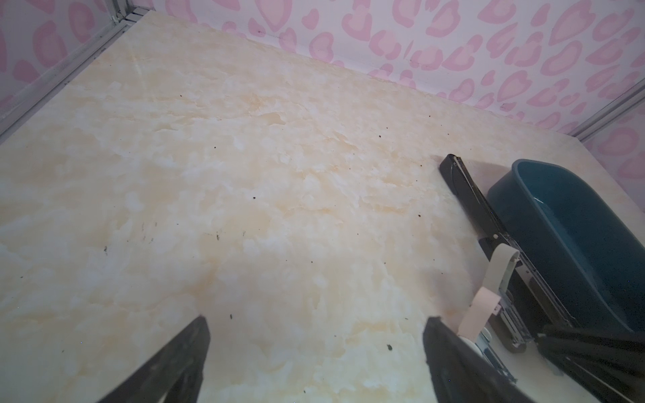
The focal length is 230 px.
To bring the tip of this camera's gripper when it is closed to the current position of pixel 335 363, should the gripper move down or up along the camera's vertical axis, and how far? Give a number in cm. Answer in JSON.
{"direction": "down", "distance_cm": 8.8}

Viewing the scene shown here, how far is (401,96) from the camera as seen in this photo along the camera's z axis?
50.6 cm

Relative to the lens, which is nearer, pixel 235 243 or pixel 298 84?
pixel 235 243

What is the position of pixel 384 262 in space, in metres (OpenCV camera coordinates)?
(0.085, 0.070, 0.273)

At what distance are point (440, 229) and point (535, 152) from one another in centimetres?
42.7

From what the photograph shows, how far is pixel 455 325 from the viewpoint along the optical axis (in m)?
0.252

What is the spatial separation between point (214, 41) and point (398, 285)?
1.669ft

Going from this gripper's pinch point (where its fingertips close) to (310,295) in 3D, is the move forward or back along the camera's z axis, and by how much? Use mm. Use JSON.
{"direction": "forward", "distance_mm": 137}

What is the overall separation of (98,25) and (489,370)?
0.681m

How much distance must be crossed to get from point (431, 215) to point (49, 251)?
42.8 cm

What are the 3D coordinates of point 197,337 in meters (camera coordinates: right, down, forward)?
(-0.044, 0.048, 0.085)

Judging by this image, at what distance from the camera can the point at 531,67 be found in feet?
1.762

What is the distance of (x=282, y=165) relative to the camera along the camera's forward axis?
0.312m

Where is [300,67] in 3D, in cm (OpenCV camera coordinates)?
(-2.7, -25.6, 46.3)

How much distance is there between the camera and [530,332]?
270mm

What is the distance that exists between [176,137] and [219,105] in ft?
0.279

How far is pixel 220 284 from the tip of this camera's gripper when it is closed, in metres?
0.152

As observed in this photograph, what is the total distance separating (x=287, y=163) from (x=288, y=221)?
0.088 meters

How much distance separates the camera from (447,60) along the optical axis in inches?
20.80

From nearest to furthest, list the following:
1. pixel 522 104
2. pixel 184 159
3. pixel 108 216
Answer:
pixel 108 216
pixel 184 159
pixel 522 104

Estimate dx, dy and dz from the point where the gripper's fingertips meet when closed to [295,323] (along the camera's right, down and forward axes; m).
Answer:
(-0.017, 0.058, 0.120)

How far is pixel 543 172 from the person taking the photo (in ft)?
1.211

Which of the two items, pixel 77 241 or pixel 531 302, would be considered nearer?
pixel 77 241

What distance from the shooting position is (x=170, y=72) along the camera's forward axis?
35.5cm

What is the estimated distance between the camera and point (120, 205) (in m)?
0.230

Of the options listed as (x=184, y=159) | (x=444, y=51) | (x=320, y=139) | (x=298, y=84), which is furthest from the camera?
(x=444, y=51)

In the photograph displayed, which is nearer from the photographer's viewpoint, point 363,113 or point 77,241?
point 77,241
